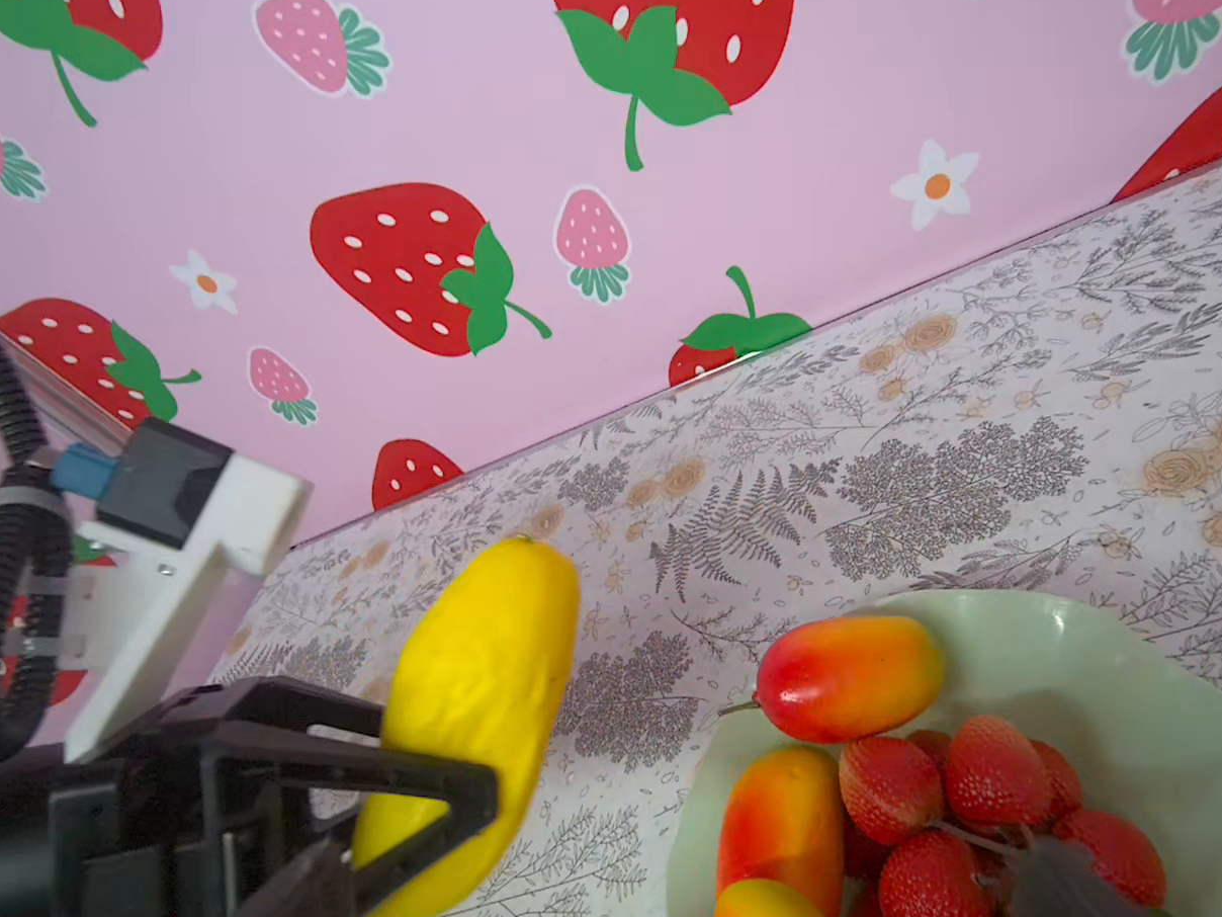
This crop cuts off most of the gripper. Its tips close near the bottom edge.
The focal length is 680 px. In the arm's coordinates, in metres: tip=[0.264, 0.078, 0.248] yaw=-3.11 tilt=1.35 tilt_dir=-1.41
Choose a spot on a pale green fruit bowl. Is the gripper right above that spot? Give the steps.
Pale green fruit bowl: at (1184, 762)
Going straight down, the gripper lands: below the picture
Error right in the picture ≈ 0.095 m
Error up in the picture ≈ 0.079 m
Picture right, in the arm's axes = (cos(yaw), sin(yaw)) = (cos(-3.11), sin(-3.11)) = (-1.000, -0.032)
Picture up, in the arm's axes = (-sin(yaw), cos(yaw)) = (0.032, -1.000)
Move = error right · picture right + error up · picture up = 0.095 · (-1.000, -0.032) + 0.079 · (0.032, -1.000) = (-0.092, -0.082) m
New position = tip + move = (0.264, 0.078) + (-0.092, -0.082) = (0.172, -0.004) m
Distance to move = √((-0.092)² + (-0.082)²) = 0.123 m
Lined up (within 0.02 m)? 0.123 ≥ 0.02, so no
